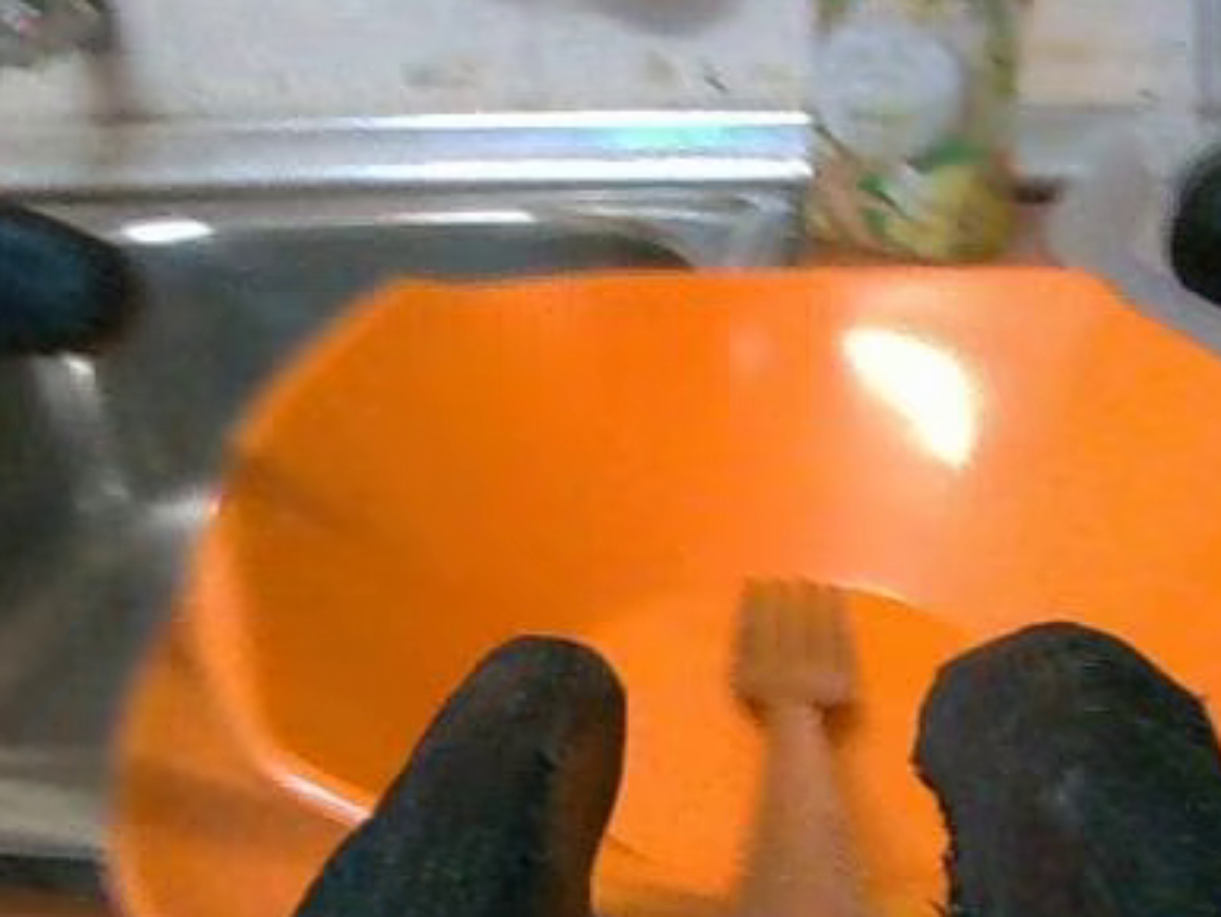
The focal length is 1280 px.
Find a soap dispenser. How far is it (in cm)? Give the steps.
Pixel: (921, 7)
Endpoints: (820, 26), (1016, 42)
Size in pixels = √((1016 - 820)² + (42 - 26)²) = 197 px
Actual size ≈ 7.2 cm
Depth = focal length · actual size / size in pixels = 1280 · 7.2 / 197 = 46.8 cm
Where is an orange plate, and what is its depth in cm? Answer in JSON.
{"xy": [991, 452], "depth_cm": 26.4}
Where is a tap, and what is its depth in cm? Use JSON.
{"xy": [33, 14], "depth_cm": 59.9}
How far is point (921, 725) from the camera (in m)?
0.104
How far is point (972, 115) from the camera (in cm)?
46.5
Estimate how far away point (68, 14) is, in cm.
62.1
